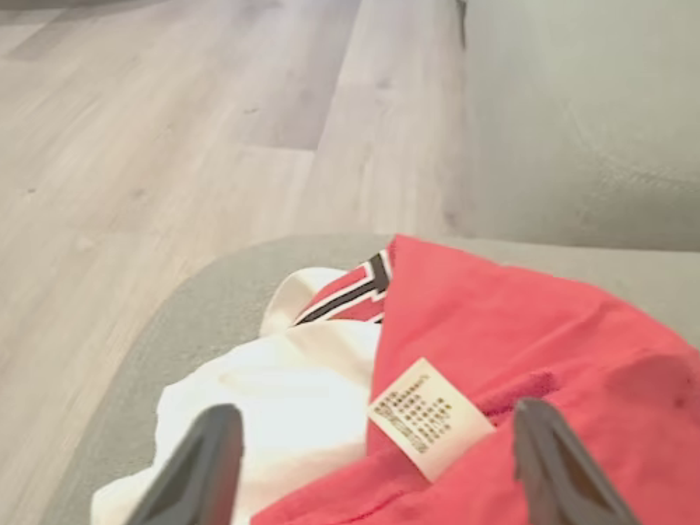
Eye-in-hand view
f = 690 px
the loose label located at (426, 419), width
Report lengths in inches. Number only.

1.2

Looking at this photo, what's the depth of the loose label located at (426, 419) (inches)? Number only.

8.1

